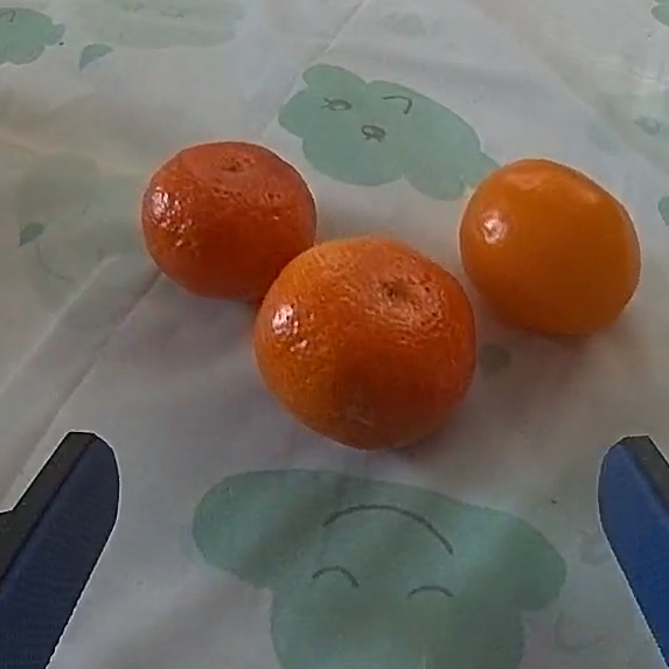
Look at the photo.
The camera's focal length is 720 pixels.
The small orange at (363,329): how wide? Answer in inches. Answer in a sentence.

Side to side, the width of the small orange at (363,329) is about 1.5 in.

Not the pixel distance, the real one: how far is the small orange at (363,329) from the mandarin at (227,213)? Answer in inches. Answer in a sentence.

Measured point to point, the small orange at (363,329) and the mandarin at (227,213) are 1.7 in apart.

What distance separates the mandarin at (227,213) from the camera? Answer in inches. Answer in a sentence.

Seen from the camera, the mandarin at (227,213) lies at a depth of 5.7 in.

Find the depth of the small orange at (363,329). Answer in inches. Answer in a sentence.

Judging by eye, the small orange at (363,329) is 4.8 in from the camera.

